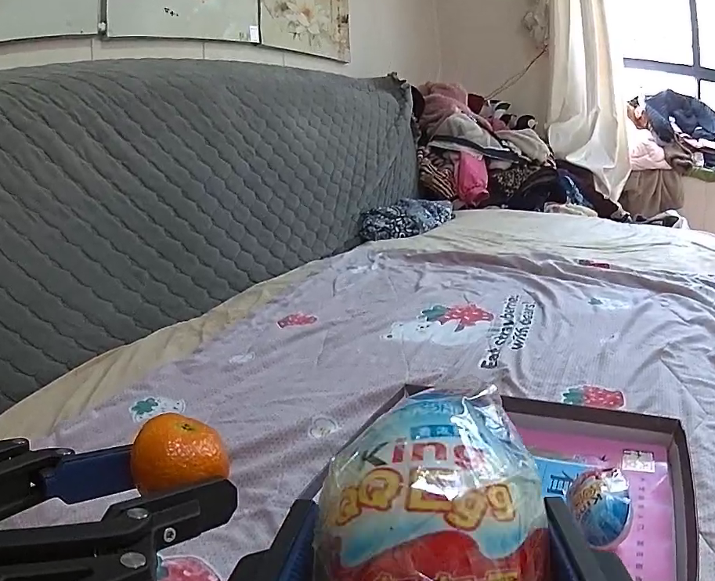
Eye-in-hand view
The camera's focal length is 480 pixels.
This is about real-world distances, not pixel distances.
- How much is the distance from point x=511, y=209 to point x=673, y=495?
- Looks like 63.5 in.
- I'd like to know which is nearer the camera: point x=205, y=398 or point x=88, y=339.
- Point x=205, y=398 is nearer.
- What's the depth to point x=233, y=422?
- Looks like 20.7 in.
